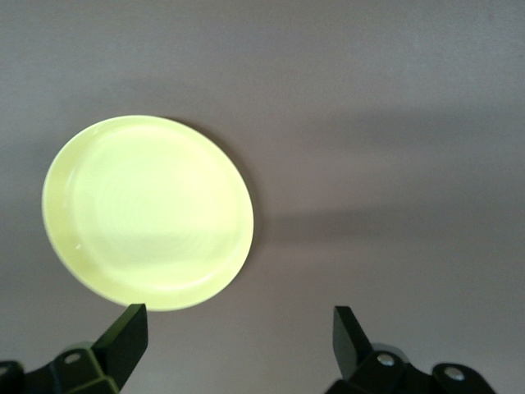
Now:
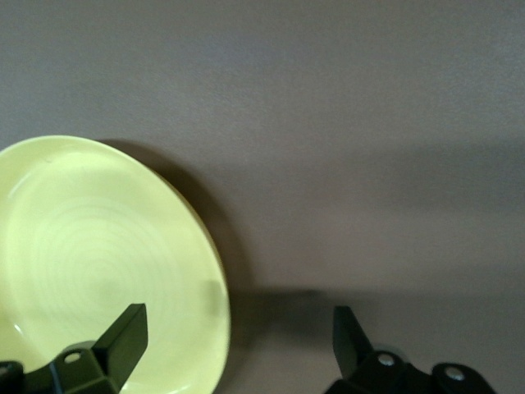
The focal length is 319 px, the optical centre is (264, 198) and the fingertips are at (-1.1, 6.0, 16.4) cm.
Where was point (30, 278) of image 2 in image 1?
[94, 214]
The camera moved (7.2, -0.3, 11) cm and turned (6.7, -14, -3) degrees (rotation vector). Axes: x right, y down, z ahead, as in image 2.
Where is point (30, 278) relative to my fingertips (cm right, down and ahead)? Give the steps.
In image 1: (94, 214)
Lens distortion: small
Without the rotation = (94, 214) rotated by (-6.7, 14, 3) degrees = (181, 242)
Disparity in x = 181 − 30 = 151 px
Pixels from centre = 181 − 264 = -83 px
Depth = (focal length × move right − pixels from centre × move ahead) / disparity = (319 × 7.2 − (-83) × 11) / 151 = (2296.8 − (-913)) / 151 = 3209.8 / 151 = 21.3 cm
Right of the camera ≈ -15.8 cm
Down from the camera ≈ 5.4 cm
Offset = (right, down, depth) − fingertips = (-15.8, 5.4, 21.3) − (-1.1, 6.0, 16.4) = (-14.7, -0.6, 4.9) cm
Between the fingers? no
